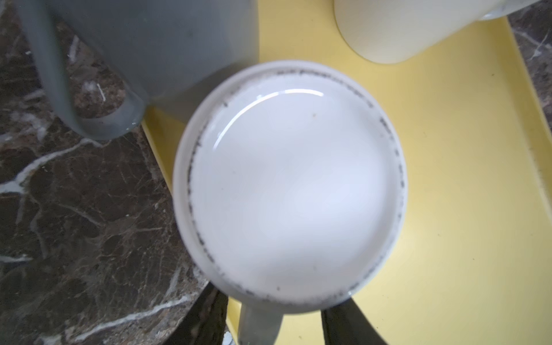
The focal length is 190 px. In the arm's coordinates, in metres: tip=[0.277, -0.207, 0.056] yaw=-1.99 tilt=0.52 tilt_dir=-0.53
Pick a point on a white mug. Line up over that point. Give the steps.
White mug: at (290, 174)
Spot straight below the gripper: (267, 250)
Offset right in the image ≈ 0.004 m
Offset up in the image ≈ 0.049 m
Image right, in the arm's axes = (cos(yaw), sin(yaw)) = (cos(-1.99), sin(-1.99)) = (-0.407, -0.913)
Image up, in the arm's axes = (-sin(yaw), cos(yaw)) = (0.913, -0.407)
Move = offset right × image right + offset up × image up = 0.004 × (-0.407, -0.913) + 0.049 × (0.913, -0.407) = (0.043, -0.024) m
New position = tip + move = (0.277, -0.207) + (0.043, -0.024) = (0.320, -0.231) m
Length of the move = √(0.043² + (-0.024)²) = 0.049 m
Lined up to begin with (within 0.02 m)? 0.049 ≥ 0.02, so no
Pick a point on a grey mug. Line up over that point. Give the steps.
Grey mug: at (173, 46)
Spot straight below the gripper: (267, 250)
Offset right in the image ≈ -0.035 m
Offset up in the image ≈ 0.089 m
Image right, in the arm's axes = (cos(yaw), sin(yaw)) = (cos(-1.99), sin(-1.99)) = (-0.407, -0.913)
Image up, in the arm's axes = (-sin(yaw), cos(yaw)) = (0.913, -0.407)
Move = offset right × image right + offset up × image up = -0.035 × (-0.407, -0.913) + 0.089 × (0.913, -0.407) = (0.096, -0.004) m
New position = tip + move = (0.277, -0.207) + (0.096, -0.004) = (0.373, -0.211) m
Length of the move = √(0.096² + (-0.004)²) = 0.096 m
Lined up to begin with (within 0.02 m)? 0.096 ≥ 0.02, so no
